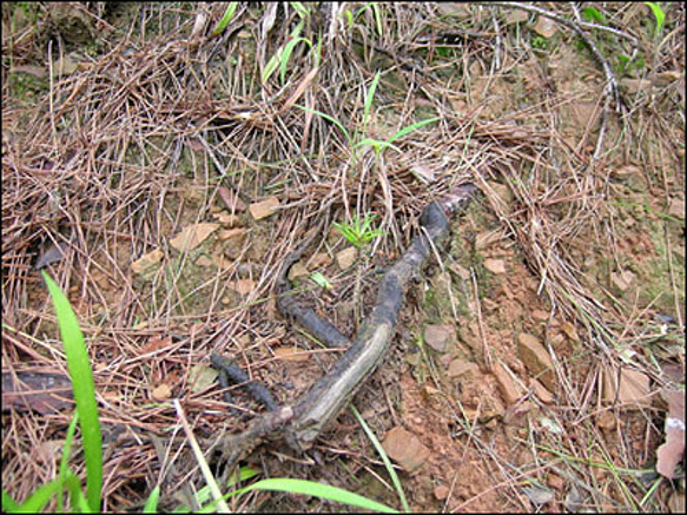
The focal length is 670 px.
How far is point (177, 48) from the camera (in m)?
0.99
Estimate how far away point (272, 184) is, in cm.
93.0
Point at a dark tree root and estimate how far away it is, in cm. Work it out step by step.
Position in the image: (356, 356)
Opposite edges: (227, 471), (469, 186)
Apparent size = √((469 - 227)² + (471 - 186)²) = 374 px
Actual size ≈ 42.0 cm
Distance = focal length × actual size / apparent size = 670 × 42.0 / 374 = 75.2 cm
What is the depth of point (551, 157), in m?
0.96
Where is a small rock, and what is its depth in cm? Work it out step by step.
Position in the image: (536, 359)
Opposite edges: (521, 333), (554, 389)
Apparent size = √((554 - 521)² + (389 - 333)²) = 65 px
Actual size ≈ 7.9 cm
Distance = focal length × actual size / apparent size = 670 × 7.9 / 65 = 81.4 cm
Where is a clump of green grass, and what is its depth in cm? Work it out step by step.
Position in the image: (359, 230)
Opposite edges: (337, 230), (379, 230)
Apparent size = 379 - 337 = 42 px
Actual size ≈ 5.1 cm
Distance = focal length × actual size / apparent size = 670 × 5.1 / 42 = 81.4 cm
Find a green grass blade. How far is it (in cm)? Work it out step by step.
Position in the image: (370, 100)
Opposite edges: (363, 133), (377, 72)
Apparent size = √((377 - 363)² + (133 - 72)²) = 63 px
Actual size ≈ 8.3 cm
Distance = focal length × actual size / apparent size = 670 × 8.3 / 63 = 88.3 cm
